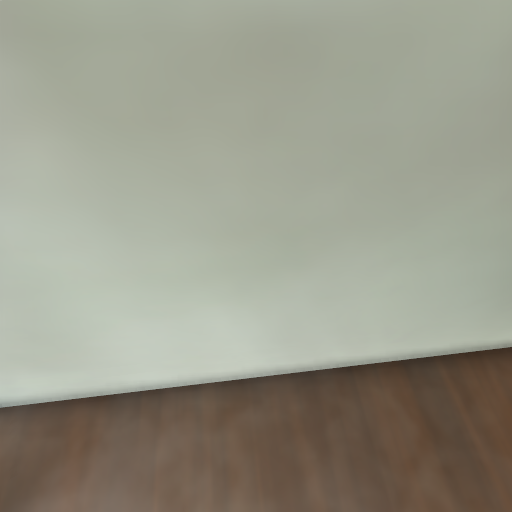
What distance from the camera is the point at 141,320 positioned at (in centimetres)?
25.4

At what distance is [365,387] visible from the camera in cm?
41.1

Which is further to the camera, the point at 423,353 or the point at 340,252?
the point at 423,353

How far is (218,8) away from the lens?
0.099m

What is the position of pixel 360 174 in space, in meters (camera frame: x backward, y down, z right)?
(-0.160, -0.039, 0.050)

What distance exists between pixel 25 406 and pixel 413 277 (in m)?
0.439

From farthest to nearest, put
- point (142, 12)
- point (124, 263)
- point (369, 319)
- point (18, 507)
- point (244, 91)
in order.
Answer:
point (18, 507) > point (369, 319) > point (124, 263) > point (244, 91) > point (142, 12)

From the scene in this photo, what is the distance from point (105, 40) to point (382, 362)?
43.7 centimetres

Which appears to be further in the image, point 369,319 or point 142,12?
point 369,319

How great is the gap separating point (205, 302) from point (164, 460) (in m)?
0.229

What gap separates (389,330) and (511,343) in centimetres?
22.0

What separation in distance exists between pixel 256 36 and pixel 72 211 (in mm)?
111

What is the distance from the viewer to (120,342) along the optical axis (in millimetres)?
281

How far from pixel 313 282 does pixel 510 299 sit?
209mm

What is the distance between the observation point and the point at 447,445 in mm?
376

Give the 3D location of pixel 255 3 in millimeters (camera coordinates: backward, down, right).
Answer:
(-99, -75, 0)

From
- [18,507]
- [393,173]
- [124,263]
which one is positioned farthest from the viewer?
[18,507]

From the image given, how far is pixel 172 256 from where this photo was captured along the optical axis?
19.4cm

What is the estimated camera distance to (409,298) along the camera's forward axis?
28.1 cm

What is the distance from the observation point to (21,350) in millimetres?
270

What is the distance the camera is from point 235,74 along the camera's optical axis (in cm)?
11.5

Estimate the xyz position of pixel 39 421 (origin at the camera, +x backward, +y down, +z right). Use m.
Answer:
(-0.379, 0.188, -0.245)

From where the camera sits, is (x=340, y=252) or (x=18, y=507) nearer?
(x=340, y=252)
